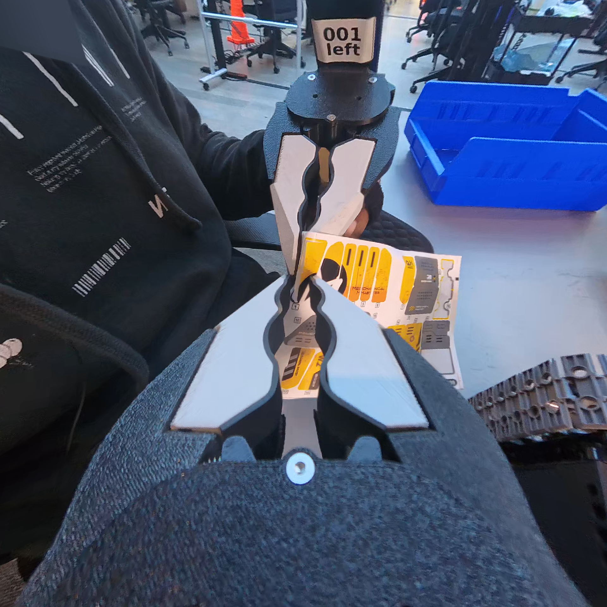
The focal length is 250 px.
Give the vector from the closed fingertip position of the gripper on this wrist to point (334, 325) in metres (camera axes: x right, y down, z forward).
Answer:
(0.012, 0.023, -0.055)

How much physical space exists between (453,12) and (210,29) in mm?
2403

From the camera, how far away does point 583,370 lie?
0.130 meters

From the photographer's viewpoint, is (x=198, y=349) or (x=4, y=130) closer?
(x=198, y=349)

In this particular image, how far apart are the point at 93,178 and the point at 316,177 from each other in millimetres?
148

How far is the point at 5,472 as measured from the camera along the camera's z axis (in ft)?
0.489

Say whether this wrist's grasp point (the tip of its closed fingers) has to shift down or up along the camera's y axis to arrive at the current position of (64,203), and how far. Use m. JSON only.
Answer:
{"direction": "up", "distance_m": 0.046}

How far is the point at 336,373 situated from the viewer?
7.7 cm

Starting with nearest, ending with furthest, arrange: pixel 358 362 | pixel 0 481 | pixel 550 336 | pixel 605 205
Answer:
1. pixel 358 362
2. pixel 0 481
3. pixel 550 336
4. pixel 605 205

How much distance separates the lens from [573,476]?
122 millimetres

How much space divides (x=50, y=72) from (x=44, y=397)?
188 mm

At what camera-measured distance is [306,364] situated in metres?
0.162

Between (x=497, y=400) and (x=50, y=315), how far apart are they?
270 millimetres

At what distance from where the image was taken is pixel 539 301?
0.301 m

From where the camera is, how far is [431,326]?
20.4 centimetres

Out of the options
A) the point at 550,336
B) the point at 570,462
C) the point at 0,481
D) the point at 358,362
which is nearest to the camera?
the point at 358,362

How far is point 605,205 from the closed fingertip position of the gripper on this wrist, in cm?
57.7

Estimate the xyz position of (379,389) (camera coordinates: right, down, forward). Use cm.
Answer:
(2.2, 2.4, 7.2)

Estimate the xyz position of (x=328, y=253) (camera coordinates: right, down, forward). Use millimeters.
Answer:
(15, -30, 153)

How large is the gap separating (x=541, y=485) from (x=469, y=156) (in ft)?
1.170

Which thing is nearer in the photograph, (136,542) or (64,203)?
(136,542)

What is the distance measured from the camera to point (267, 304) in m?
0.108

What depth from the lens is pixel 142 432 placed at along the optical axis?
0.202ft

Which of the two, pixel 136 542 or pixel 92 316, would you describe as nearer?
pixel 136 542

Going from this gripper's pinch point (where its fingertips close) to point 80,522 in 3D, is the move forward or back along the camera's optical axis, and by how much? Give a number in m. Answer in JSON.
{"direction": "back", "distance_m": 0.105}

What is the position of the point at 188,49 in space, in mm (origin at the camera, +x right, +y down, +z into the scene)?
(-1454, -3214, 3223)

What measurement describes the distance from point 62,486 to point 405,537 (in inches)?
9.11
